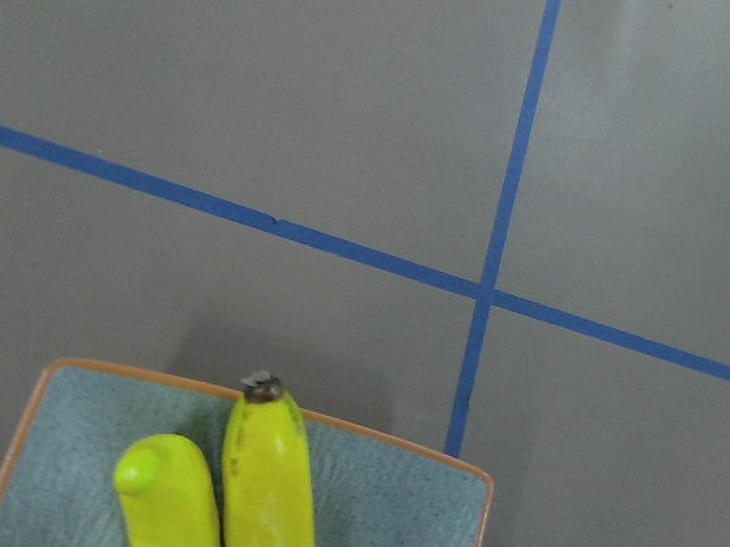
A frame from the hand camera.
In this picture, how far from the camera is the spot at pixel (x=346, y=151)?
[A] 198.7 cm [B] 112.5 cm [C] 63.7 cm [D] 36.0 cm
D
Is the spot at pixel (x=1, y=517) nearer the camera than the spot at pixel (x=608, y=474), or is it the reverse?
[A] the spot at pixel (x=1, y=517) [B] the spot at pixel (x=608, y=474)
A
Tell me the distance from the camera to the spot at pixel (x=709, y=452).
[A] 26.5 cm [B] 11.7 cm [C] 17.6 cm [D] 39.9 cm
D
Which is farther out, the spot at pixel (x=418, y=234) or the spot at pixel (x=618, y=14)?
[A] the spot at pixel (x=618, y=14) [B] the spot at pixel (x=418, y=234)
A
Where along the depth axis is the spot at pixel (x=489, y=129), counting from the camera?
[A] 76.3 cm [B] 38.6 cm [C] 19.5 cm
B
